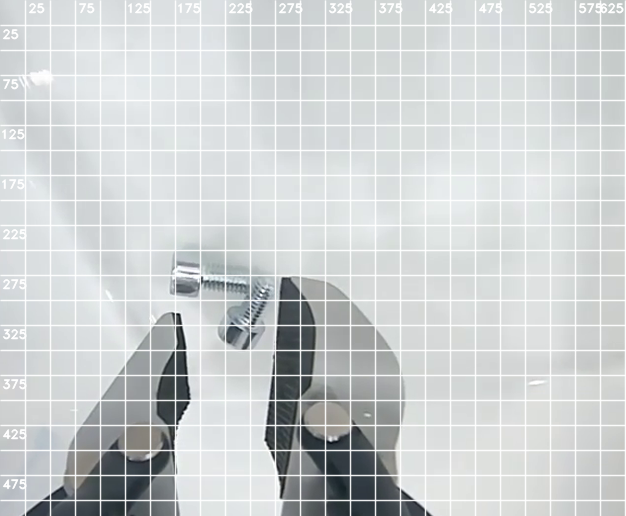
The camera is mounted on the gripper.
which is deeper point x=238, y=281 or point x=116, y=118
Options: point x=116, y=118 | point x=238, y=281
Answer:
point x=238, y=281
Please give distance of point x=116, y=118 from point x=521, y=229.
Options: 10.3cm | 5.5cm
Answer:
10.3cm
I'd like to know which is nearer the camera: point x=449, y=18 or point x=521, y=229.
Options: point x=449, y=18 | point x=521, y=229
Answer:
point x=449, y=18
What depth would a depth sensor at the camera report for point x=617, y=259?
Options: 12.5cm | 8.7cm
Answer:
12.5cm
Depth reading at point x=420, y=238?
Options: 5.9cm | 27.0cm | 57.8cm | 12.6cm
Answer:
12.6cm
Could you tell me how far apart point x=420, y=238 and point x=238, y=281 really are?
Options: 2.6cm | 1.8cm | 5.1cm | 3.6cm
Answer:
5.1cm
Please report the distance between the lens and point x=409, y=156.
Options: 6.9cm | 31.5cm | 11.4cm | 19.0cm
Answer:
11.4cm
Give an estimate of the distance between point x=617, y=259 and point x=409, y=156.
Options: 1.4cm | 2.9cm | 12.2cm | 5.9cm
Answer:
5.9cm
